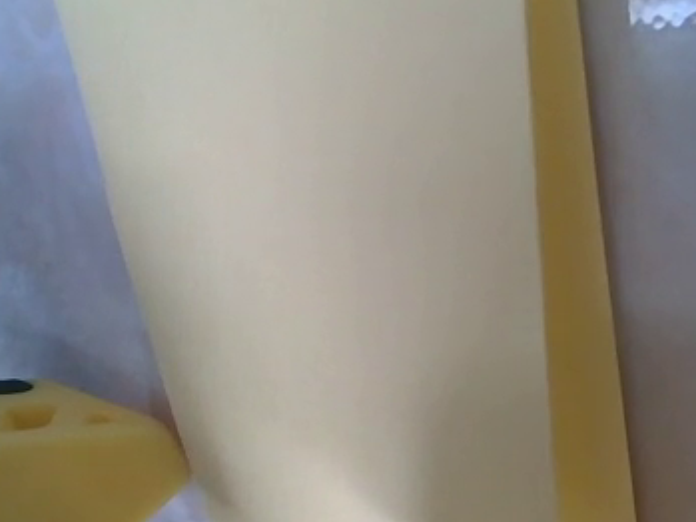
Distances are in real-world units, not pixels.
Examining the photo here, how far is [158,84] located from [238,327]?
4.0cm

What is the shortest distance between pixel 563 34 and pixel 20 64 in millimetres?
116

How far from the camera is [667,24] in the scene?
0.068 m

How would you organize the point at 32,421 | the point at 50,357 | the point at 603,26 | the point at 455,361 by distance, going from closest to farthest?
the point at 603,26, the point at 455,361, the point at 32,421, the point at 50,357

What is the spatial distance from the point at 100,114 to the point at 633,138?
9.8 cm

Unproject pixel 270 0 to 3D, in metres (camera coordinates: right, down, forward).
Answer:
(-0.009, -0.032, 0.101)

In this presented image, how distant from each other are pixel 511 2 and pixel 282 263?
0.055 metres

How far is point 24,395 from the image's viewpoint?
0.552ft

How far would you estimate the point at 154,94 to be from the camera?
0.127 m

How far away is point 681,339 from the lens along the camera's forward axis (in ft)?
0.252

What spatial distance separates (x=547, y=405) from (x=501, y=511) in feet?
0.063

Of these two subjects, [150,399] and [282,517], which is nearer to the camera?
[282,517]

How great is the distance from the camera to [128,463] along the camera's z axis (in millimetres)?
153

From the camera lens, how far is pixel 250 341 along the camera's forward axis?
130 millimetres

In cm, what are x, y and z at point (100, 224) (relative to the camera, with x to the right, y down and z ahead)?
(-4.6, -0.7, 15.6)

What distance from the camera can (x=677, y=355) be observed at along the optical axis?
7.8 centimetres

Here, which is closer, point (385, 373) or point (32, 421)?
point (385, 373)

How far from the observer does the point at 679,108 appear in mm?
70

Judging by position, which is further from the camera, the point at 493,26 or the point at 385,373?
the point at 385,373

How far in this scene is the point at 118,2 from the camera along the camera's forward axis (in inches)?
4.91

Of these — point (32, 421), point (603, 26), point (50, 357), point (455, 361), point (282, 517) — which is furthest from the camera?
point (50, 357)

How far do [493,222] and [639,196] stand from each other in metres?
0.016

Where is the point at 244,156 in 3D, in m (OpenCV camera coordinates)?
(-0.014, -0.015, 0.115)
